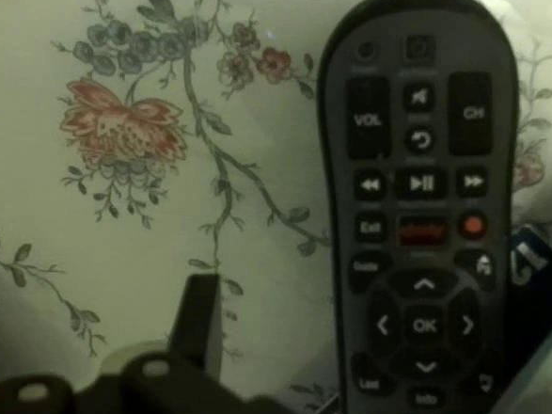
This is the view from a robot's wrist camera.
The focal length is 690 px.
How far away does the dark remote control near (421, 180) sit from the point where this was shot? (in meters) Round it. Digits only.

0.18

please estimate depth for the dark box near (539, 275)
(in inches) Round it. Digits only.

8

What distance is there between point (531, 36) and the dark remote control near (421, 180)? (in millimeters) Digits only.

55

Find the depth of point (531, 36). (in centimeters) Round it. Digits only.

20

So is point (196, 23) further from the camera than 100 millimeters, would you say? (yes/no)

yes

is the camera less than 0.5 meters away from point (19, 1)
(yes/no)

yes

